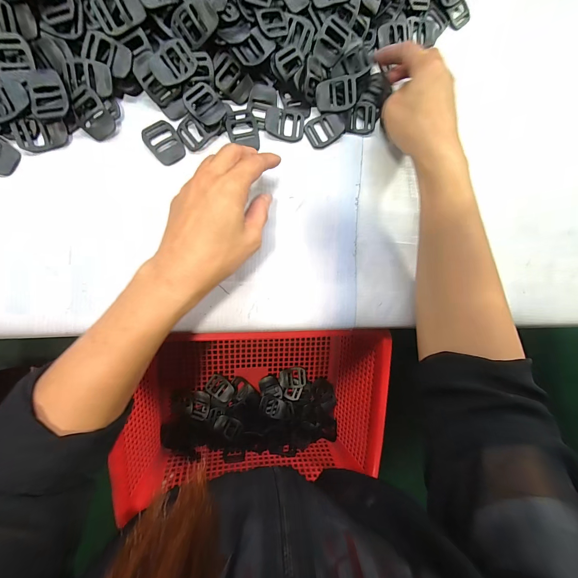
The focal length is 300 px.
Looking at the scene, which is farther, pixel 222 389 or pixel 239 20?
pixel 222 389

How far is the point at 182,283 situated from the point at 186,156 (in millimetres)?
145

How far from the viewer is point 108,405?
0.678ft

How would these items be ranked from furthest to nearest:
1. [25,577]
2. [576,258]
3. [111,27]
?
1. [576,258]
2. [111,27]
3. [25,577]

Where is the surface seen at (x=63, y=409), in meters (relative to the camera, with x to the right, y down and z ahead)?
(-0.146, 0.078, 0.192)

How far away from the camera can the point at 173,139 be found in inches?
10.67

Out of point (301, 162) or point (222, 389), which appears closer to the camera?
point (301, 162)

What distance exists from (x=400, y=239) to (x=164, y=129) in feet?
0.831

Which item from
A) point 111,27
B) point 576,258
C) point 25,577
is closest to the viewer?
point 25,577

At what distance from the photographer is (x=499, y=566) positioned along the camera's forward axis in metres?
0.167

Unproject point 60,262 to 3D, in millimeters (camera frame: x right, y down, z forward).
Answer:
(-199, -23, 256)

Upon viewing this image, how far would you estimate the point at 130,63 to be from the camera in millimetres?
253

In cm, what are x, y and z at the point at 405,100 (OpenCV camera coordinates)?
(9.8, -15.9, 25.0)

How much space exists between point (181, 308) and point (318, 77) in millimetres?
252

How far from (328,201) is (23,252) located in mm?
275

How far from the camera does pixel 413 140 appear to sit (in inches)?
9.67

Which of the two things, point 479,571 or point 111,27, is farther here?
point 111,27

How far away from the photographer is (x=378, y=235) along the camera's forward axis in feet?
1.019

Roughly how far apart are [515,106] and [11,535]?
0.810m

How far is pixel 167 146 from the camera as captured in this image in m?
0.270

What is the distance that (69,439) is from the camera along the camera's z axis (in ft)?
0.644

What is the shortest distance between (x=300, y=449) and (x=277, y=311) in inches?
10.17

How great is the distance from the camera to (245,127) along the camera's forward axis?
286 millimetres
